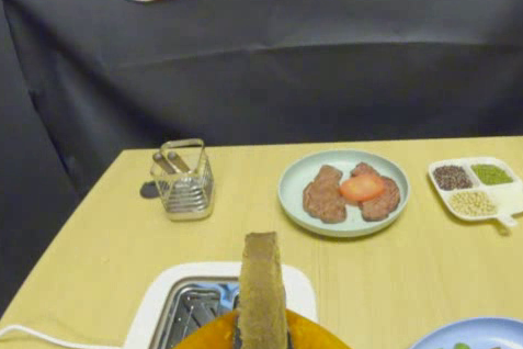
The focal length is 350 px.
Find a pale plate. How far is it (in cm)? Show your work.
Pixel: (342, 159)
Endpoints: (279, 193), (409, 193)
Size in pixels = 409 - 279 = 130 px
Physical size ≈ 20.3 cm
Depth = focal length × physical size / size in pixels = 350 × 20.3 / 130 = 54.7 cm
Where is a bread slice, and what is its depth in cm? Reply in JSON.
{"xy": [260, 278], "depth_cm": 12.4}
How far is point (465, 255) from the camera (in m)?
0.405
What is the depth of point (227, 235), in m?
0.493
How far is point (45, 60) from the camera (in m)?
0.678
